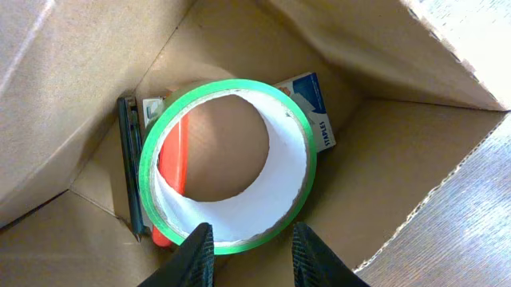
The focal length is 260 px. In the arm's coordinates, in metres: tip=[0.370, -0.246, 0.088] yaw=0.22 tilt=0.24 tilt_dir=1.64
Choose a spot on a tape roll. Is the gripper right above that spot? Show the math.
Tape roll: pixel (249, 216)
Where the gripper would land: (250, 162)
Offset right in the image ~ -0.001 m
Offset up in the image ~ -0.024 m
Image right, in the arm's axes = (cos(yaw), sin(yaw)) = (cos(0.22), sin(0.22)) = (0.976, 0.218)
Image up, in the arm's axes = (-sin(yaw), cos(yaw)) = (-0.218, 0.976)
Move = offset right * image right + offset up * image up = -0.001 * (0.976, 0.218) + (-0.024) * (-0.218, 0.976) = (0.004, -0.024) m
Goal = tip + move = (0.370, -0.246) + (0.004, -0.024) = (0.374, -0.270) m
Length of the move = sqrt(0.004**2 + (-0.024)**2) = 0.024 m
Lined up (within 0.02 m)? 0.024 >= 0.02, so no
